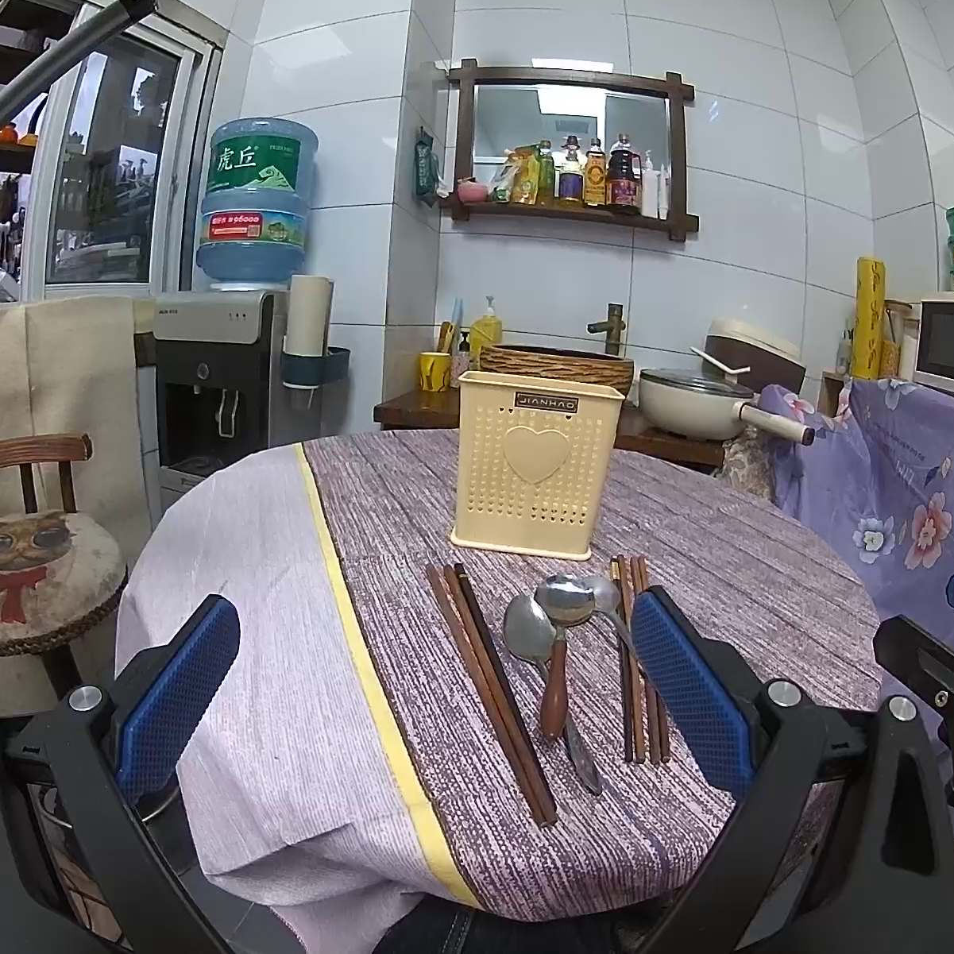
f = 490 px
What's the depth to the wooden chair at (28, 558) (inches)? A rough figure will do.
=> 19in or so.
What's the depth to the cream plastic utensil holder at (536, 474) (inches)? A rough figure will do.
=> 16in or so.
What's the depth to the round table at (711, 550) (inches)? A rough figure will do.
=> 18in or so.
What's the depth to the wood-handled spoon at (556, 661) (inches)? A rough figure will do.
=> 11in or so.
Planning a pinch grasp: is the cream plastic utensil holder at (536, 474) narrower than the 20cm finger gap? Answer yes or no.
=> Yes.
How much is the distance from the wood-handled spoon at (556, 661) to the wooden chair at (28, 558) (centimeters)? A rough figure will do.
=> 66cm
